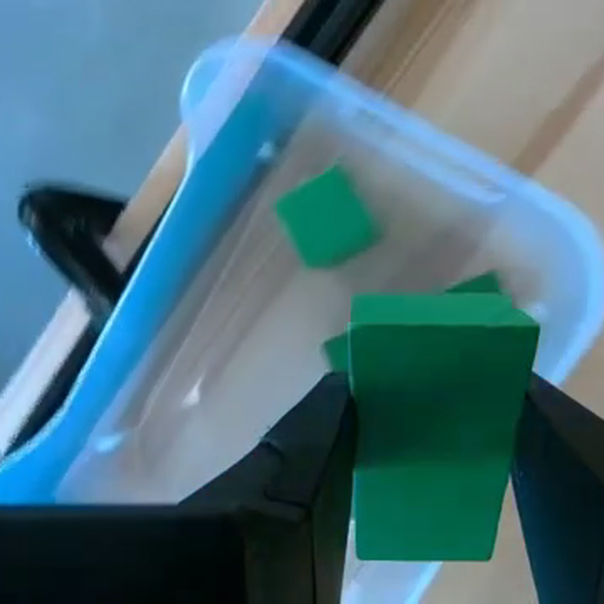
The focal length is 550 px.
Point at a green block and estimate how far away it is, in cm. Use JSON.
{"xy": [322, 215], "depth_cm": 21.0}
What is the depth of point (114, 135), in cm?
120.7
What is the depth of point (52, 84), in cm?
122.4
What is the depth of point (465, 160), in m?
0.230
